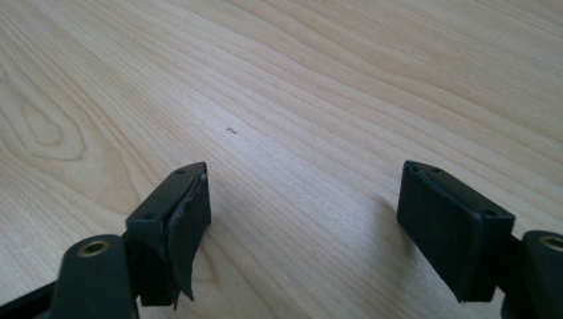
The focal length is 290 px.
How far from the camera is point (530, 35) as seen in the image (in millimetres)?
159

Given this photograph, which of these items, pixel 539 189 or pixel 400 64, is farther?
pixel 400 64

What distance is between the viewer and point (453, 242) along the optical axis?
67mm

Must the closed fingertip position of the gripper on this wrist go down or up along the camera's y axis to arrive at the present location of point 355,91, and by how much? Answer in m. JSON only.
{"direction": "up", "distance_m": 0.039}

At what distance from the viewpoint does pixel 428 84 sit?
0.140 metres

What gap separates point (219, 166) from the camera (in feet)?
0.382

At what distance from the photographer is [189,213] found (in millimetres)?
71

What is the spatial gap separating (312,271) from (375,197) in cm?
3.7

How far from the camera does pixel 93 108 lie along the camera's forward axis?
13.1 cm

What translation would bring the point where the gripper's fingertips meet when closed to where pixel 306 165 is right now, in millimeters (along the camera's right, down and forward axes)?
(1, -4, 4)

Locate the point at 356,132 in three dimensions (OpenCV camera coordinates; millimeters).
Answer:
(33, -12, 125)

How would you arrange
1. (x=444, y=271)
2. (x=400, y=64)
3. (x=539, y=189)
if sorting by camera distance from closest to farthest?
(x=444, y=271) → (x=539, y=189) → (x=400, y=64)

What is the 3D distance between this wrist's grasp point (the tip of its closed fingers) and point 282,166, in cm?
1.0

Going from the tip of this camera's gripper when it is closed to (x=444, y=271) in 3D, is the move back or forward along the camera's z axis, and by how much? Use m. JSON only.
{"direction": "back", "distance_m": 0.042}

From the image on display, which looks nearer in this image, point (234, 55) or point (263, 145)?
point (263, 145)

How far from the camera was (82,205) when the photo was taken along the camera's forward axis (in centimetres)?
10.8

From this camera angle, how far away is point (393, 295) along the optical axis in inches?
3.68

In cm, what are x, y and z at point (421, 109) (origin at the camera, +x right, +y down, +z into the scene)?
(6.5, -2.3, 13.2)

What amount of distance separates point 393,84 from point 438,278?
0.288 ft

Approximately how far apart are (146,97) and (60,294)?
0.104 m

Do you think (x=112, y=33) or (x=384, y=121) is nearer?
(x=384, y=121)

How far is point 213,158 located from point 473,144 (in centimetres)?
11.0

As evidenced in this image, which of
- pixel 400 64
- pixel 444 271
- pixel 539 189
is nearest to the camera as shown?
pixel 444 271

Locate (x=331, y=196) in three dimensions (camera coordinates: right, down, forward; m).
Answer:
(0.019, 0.014, 0.110)

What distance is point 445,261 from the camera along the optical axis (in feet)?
0.229

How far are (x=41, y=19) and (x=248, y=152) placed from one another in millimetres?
151

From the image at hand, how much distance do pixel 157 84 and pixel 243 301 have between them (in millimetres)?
105
